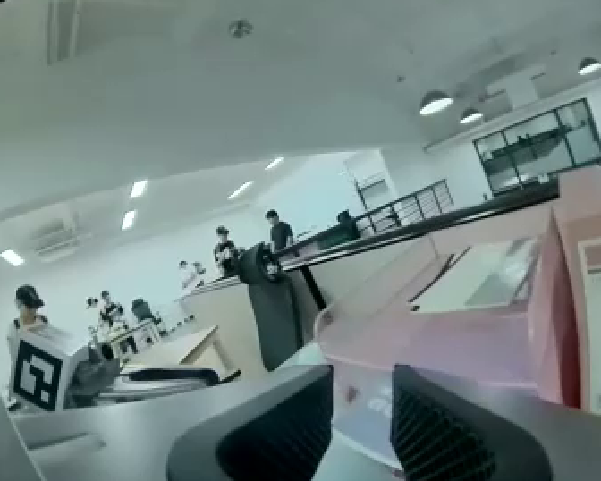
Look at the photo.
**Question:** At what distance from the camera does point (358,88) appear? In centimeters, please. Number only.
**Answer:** 387.4

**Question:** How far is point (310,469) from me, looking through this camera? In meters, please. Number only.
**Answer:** 0.079

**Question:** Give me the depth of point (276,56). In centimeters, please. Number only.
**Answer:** 293.9

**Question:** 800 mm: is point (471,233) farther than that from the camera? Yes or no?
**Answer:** No.

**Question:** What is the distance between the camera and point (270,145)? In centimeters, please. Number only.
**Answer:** 335.8

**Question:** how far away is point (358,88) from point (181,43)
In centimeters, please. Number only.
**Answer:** 267.2

